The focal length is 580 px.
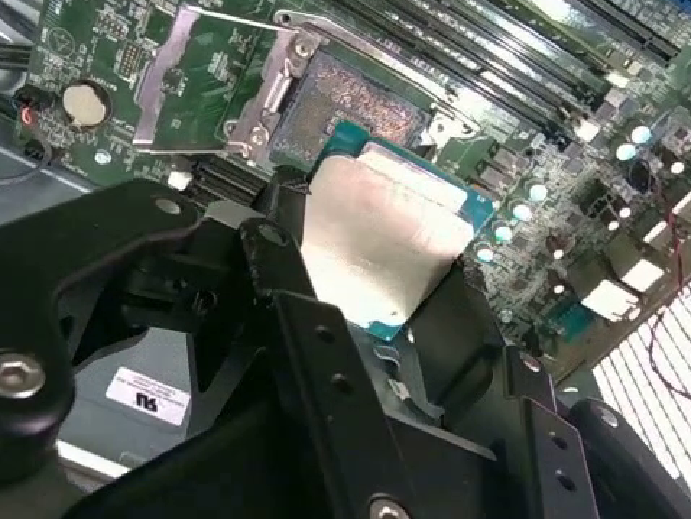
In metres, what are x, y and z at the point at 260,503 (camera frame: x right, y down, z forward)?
(-0.010, 0.028, 0.064)

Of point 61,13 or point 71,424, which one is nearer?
point 71,424

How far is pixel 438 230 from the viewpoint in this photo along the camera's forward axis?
0.469 ft

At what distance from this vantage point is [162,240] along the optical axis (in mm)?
95

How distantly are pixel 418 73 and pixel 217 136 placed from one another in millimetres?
99

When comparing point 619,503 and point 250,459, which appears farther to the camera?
point 619,503

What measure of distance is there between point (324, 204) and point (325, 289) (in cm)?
2.5

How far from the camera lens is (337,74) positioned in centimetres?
25.2

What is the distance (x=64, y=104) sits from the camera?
0.27 meters

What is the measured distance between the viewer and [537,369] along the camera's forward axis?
11.8cm

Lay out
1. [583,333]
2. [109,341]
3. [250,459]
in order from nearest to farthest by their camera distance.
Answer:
[250,459] < [109,341] < [583,333]

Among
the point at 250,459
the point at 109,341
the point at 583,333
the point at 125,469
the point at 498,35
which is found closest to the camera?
the point at 250,459

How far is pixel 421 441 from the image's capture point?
0.283 feet

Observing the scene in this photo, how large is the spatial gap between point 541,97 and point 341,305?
0.513 feet

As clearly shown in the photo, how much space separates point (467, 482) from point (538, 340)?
0.25 m

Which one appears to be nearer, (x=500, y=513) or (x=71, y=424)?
(x=500, y=513)

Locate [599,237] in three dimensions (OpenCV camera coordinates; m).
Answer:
(0.128, -0.011, 0.292)

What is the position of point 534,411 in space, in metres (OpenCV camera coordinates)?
(0.032, 0.026, 0.097)

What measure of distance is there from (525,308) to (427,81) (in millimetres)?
138

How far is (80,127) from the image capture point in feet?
0.90

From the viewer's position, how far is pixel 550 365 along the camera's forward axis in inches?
12.11

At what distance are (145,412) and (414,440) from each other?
15.5 centimetres

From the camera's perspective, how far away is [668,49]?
9.22 inches
